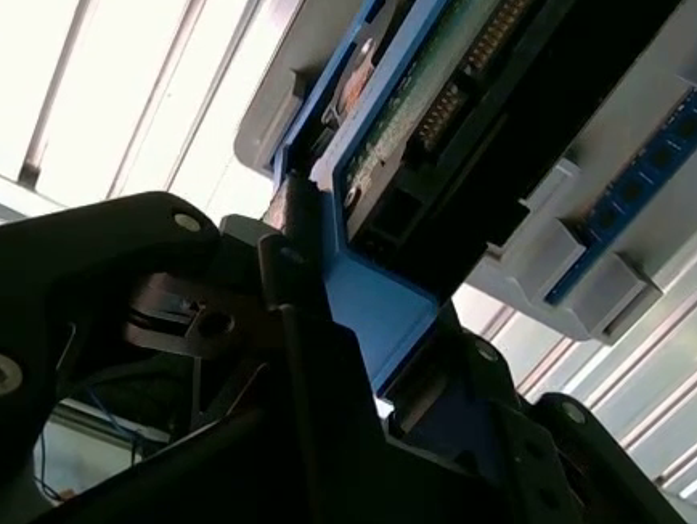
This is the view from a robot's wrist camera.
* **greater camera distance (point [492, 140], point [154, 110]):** point [154, 110]
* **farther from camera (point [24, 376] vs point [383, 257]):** point [383, 257]
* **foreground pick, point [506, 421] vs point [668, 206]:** point [506, 421]
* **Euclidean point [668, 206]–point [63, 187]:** 280 millimeters
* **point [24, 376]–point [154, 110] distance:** 231 millimeters
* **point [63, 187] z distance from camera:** 292 millimeters
